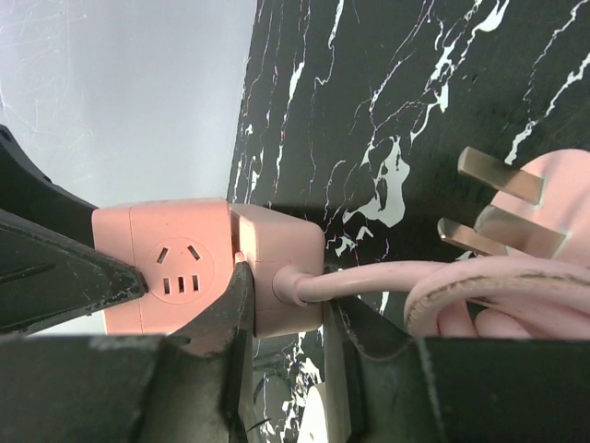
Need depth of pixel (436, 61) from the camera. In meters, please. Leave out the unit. 0.136
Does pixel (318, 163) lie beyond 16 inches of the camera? nope
